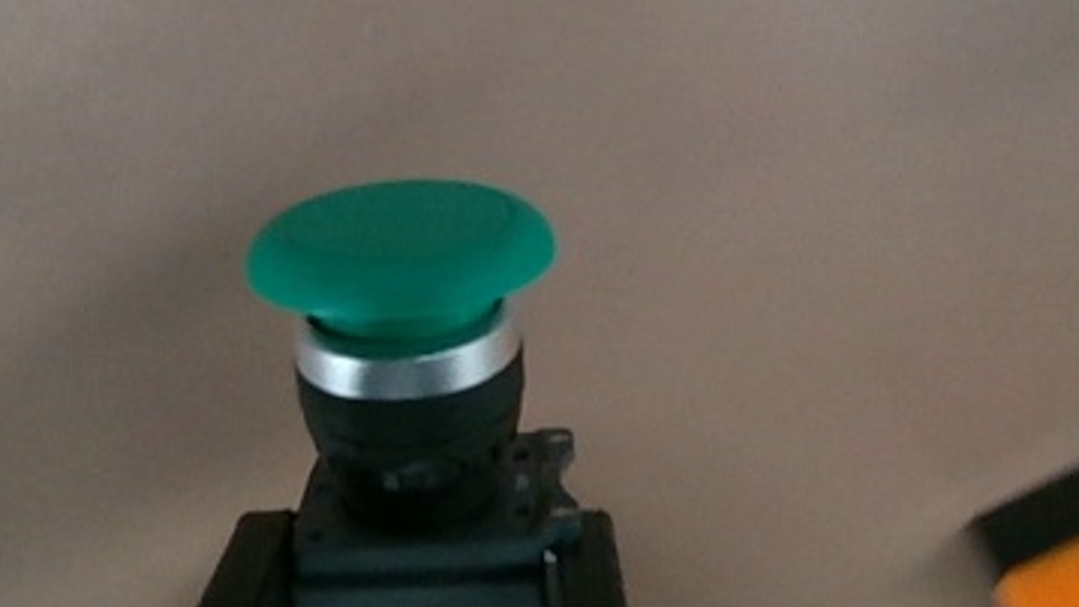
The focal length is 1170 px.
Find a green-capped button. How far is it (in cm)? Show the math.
Position in the image: (404, 265)
Edge pixels: (247, 267), (548, 267)
Size in pixels = 548 − 247 = 301 px
Actual size ≈ 3.7 cm
Depth = focal length × actual size / size in pixels = 1170 × 3.7 / 301 = 14.4 cm
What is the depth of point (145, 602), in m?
0.422
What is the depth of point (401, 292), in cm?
13.6
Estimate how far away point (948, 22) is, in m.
0.336
